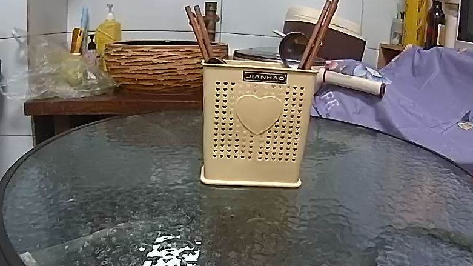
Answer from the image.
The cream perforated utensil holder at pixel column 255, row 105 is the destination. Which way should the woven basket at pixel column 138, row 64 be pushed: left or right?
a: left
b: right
b
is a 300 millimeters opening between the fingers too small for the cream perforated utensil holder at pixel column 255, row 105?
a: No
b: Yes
a
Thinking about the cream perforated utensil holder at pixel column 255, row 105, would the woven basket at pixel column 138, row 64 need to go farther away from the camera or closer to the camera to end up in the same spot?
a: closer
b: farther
a
